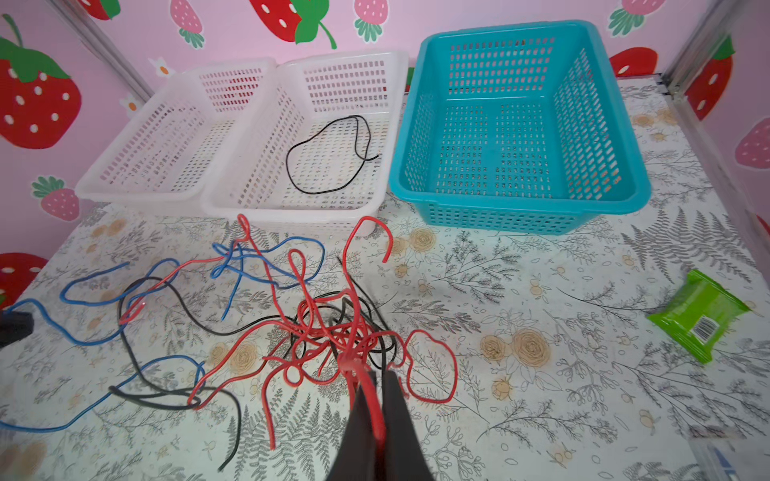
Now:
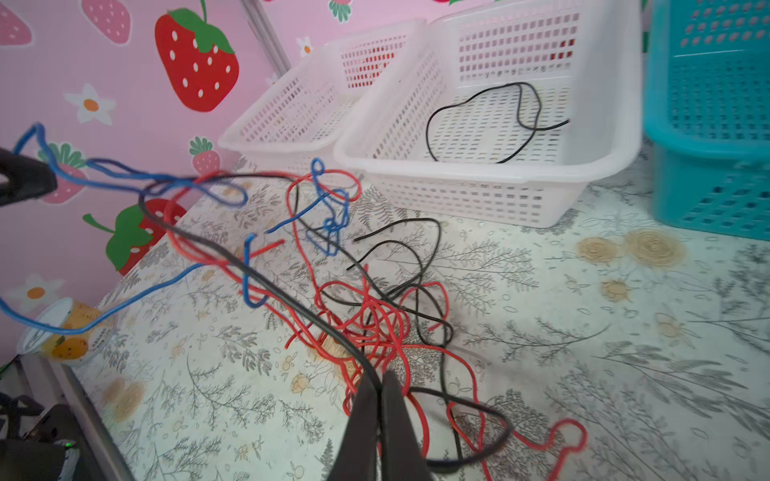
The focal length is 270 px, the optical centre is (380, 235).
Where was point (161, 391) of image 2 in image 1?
[67, 439]
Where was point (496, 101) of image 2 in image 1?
[341, 131]
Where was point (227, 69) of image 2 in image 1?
[65, 96]
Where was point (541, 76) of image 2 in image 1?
[371, 108]
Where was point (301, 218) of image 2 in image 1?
[185, 251]
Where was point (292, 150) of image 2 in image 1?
[161, 199]
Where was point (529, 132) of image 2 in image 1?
[361, 161]
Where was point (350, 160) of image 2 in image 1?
[216, 210]
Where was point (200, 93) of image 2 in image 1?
[33, 128]
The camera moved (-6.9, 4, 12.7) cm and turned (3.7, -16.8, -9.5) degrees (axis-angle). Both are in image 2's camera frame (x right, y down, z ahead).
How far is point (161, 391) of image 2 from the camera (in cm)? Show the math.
Match in image 1: (67, 439)
Lens distortion: small, but non-square pixels can throw off triangulation
Depth ≈ 31.8 cm
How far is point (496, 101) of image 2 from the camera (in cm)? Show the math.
Match in image 1: (341, 131)
Lens distortion: small, but non-square pixels can throw off triangulation
Depth ≈ 42.9 cm
